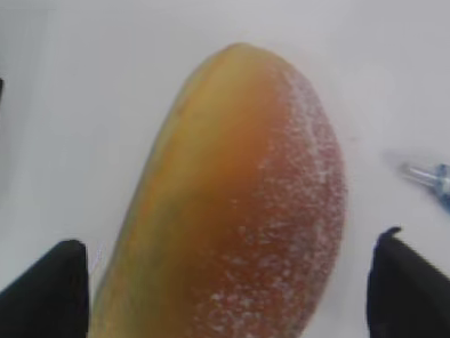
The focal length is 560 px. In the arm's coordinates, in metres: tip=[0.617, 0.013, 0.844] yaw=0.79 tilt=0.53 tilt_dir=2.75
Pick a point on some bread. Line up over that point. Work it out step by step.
Bread: pixel (211, 287)
Spot straight below the gripper: (245, 266)
Error right in the picture ~ -0.009 m
Error up in the picture ~ -0.006 m
Picture right, in the arm's axes = (cos(yaw), sin(yaw)) = (cos(0.79), sin(0.79)) = (0.704, 0.710)
Picture up, in the arm's axes = (-sin(yaw), cos(yaw)) = (-0.710, 0.704)
Move = error right * picture right + error up * picture up = -0.009 * (0.704, 0.710) + (-0.006) * (-0.710, 0.704) = (-0.002, -0.011) m
New position = tip + move = (0.617, 0.013) + (-0.002, -0.011) = (0.615, 0.002) m
Distance to move = sqrt((-0.002)**2 + (-0.011)**2) = 0.011 m
Lined up to begin with (within 0.02 m)? 0.011 < 0.02, so yes
